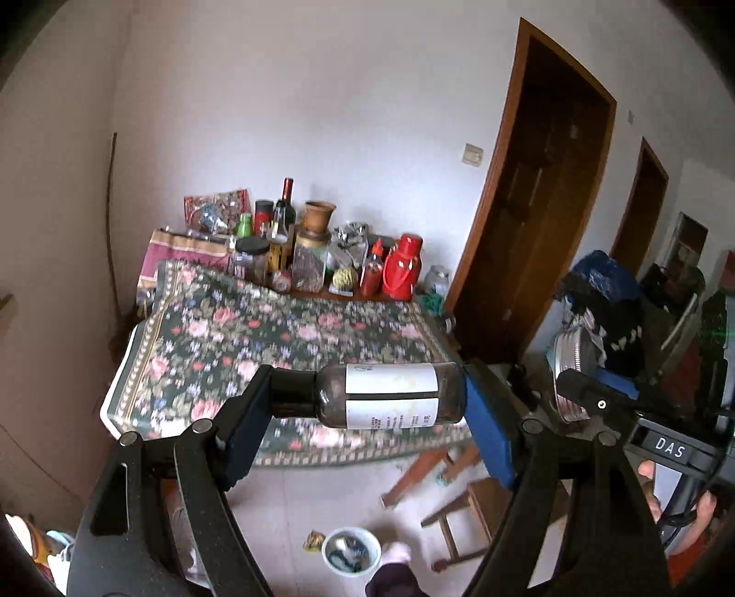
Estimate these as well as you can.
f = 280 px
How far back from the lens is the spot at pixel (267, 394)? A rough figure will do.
0.1 meters
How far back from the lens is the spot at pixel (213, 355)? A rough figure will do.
0.5 meters
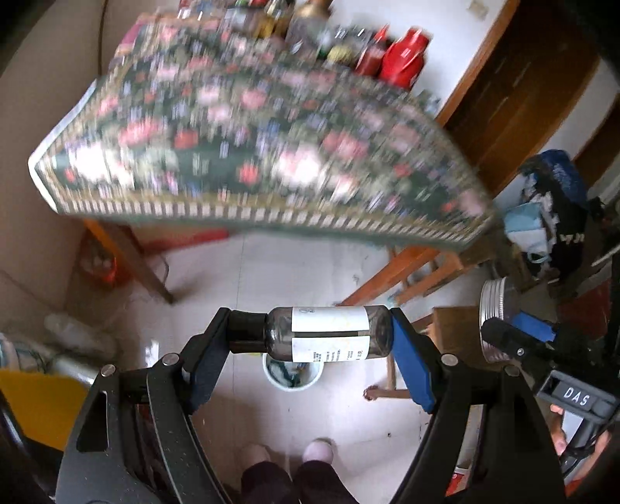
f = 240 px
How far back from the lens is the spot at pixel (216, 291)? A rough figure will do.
0.9 meters
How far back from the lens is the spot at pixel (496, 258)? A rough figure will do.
1.3 meters
